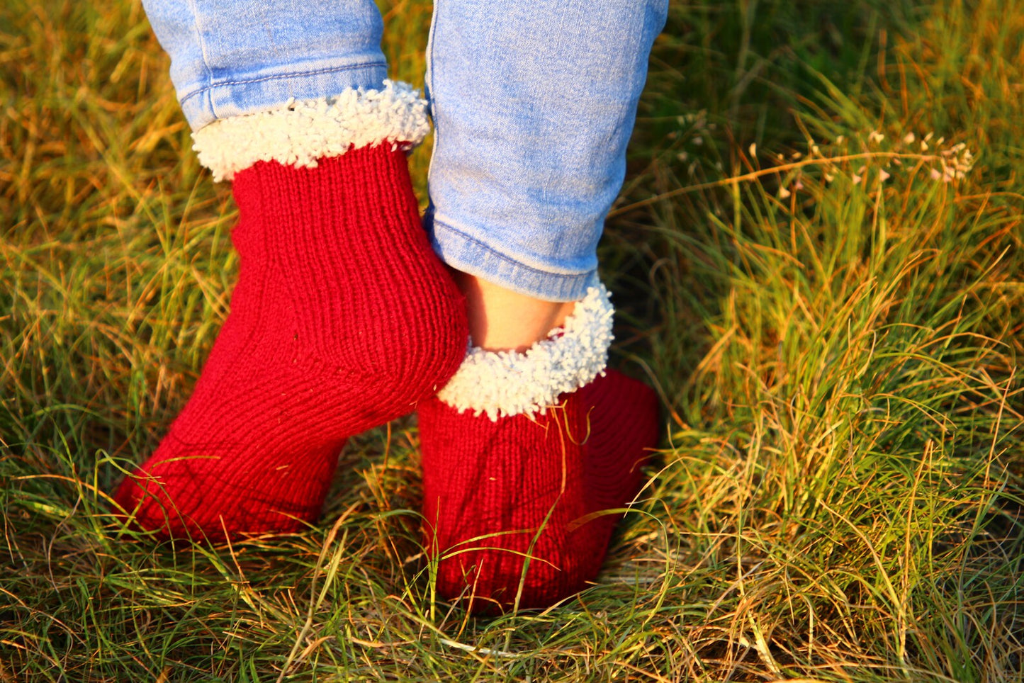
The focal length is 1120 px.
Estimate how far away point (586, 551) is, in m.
0.733
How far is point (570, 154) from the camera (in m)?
0.624
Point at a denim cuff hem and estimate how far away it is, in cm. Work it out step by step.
Location: (276, 90)
Endpoints: (182, 108), (385, 70)
Span in the image = √((385 - 182)² + (108 - 70)²) = 207 px
True span ≈ 11.5 cm
Depth = focal length × true span / span in the image = 1120 × 11.5 / 207 = 62.2 cm
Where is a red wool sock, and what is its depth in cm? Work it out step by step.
Location: (303, 346)
Endpoints: (199, 537), (404, 156)
Span in the image = √((404 - 199)² + (537 - 156)²) = 433 px
True span ≈ 25.4 cm
Depth = focal length × true span / span in the image = 1120 × 25.4 / 433 = 65.7 cm
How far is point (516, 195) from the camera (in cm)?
62.5
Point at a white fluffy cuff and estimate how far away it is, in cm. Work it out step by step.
Location: (313, 130)
Endpoints: (193, 149), (426, 108)
Span in the image = √((426 - 193)² + (149 - 108)²) = 237 px
True span ≈ 13.4 cm
Depth = focal length × true span / span in the image = 1120 × 13.4 / 237 = 63.3 cm
